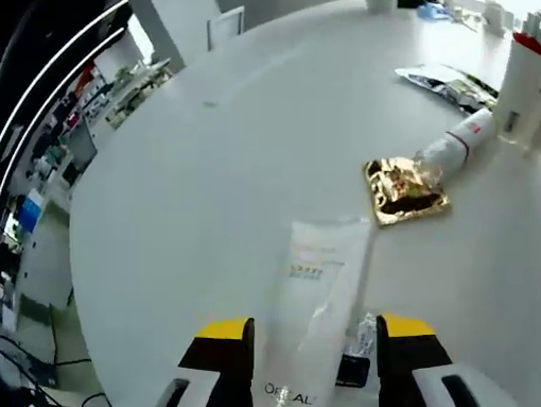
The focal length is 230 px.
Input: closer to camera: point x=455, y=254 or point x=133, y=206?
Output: point x=455, y=254
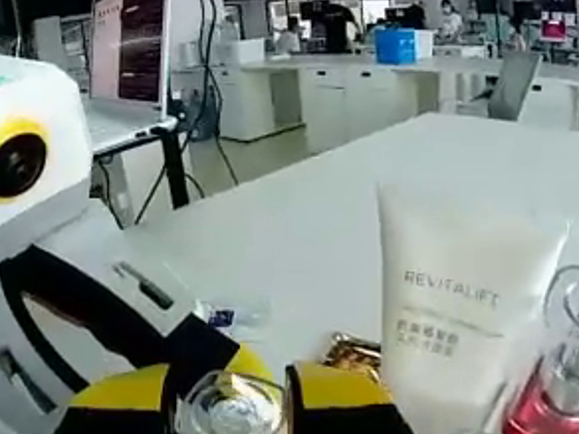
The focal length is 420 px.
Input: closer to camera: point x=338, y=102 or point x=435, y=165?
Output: point x=435, y=165
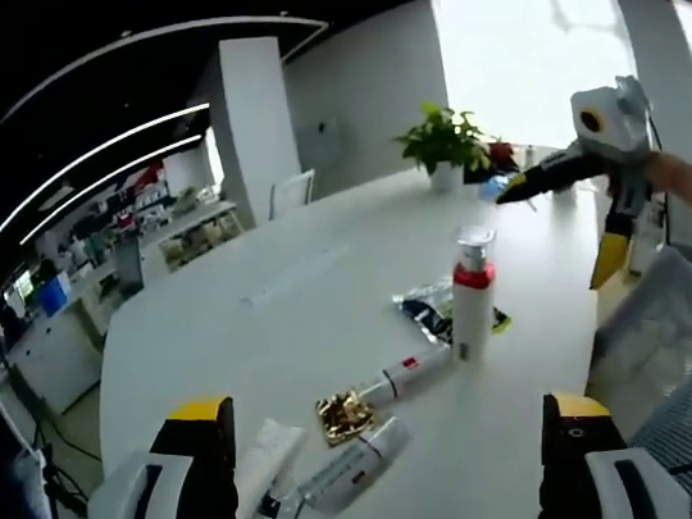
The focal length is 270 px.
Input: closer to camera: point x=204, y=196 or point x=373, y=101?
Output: point x=373, y=101
